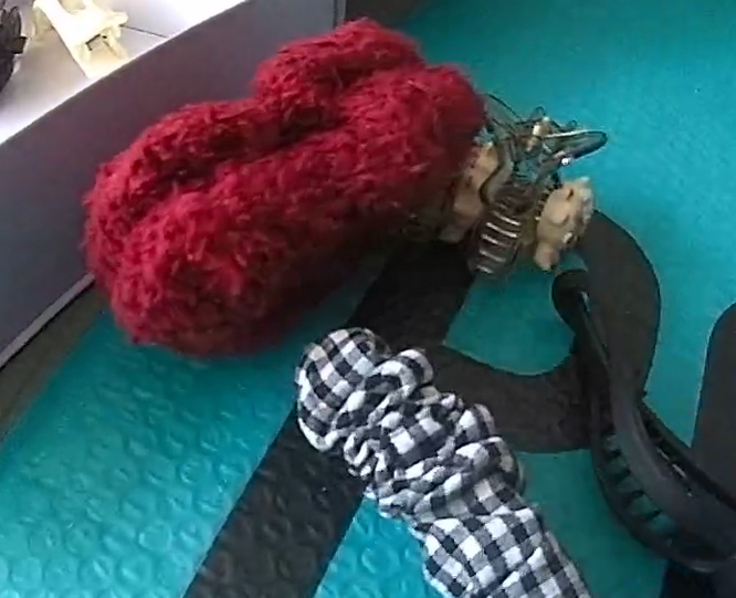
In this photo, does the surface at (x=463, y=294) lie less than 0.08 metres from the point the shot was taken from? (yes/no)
no
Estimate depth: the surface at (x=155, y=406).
From the look of it, the surface at (x=155, y=406) is 0.158 metres from the camera.
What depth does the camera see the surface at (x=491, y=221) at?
The surface at (x=491, y=221) lies at roughly 0.183 metres from the camera.
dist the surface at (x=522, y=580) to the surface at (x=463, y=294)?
From the surface at (x=522, y=580) to the surface at (x=463, y=294) it is 0.096 metres.
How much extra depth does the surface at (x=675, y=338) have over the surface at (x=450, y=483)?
Taking the surface at (x=450, y=483) as the reference, the surface at (x=675, y=338) is farther away by 0.068 metres.
